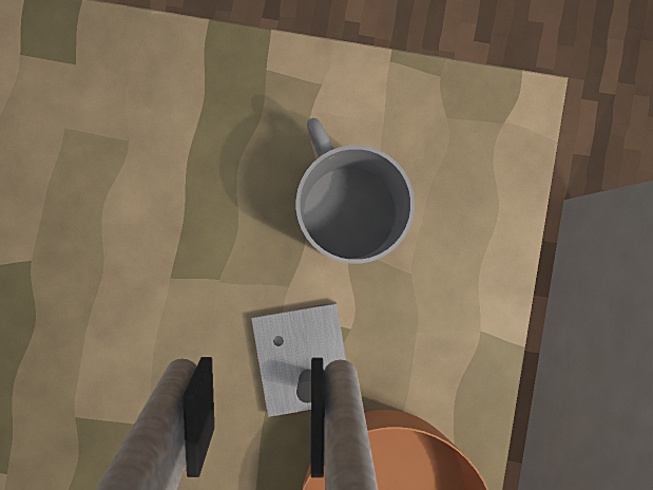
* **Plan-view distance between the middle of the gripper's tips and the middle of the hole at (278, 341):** 5cm
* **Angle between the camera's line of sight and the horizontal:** 89°
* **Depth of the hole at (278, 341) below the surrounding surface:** 1cm
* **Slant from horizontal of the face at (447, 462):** 0°
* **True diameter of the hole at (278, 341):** 1cm
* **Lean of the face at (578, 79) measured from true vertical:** 90°
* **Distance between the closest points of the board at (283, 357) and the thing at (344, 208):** 4cm
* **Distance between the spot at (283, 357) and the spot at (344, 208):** 14cm
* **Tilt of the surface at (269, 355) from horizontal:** 0°
